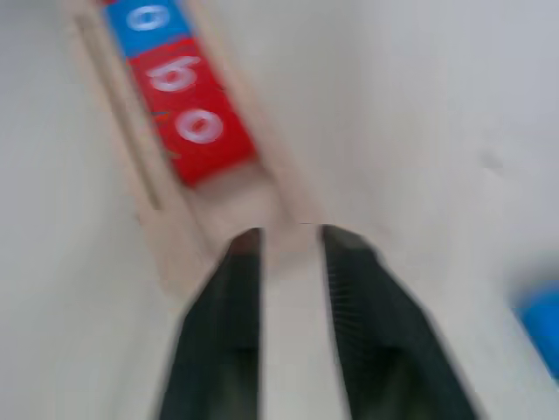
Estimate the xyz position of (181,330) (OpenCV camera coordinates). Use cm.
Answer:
(-1.9, 2.4, 6.8)

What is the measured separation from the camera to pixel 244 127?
0.137 meters

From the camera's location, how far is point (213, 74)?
0.445 ft

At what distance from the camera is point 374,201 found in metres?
0.146

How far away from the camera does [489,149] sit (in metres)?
0.159

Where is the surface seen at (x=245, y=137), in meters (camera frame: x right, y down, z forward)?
(-0.011, -0.027, 0.129)

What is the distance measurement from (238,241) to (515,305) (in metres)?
0.118

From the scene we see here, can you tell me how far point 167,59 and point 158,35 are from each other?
0.012 metres

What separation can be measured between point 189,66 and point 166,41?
1.5cm

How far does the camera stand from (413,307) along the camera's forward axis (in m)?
0.068

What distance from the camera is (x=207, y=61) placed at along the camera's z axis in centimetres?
13.7

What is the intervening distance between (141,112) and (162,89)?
12 mm

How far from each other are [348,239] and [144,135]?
0.088 m

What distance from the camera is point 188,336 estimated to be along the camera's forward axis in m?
0.066

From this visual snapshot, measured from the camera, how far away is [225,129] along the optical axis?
12.8cm

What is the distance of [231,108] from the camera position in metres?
0.132

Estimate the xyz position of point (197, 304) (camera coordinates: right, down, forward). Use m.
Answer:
(-0.016, 0.019, 0.071)
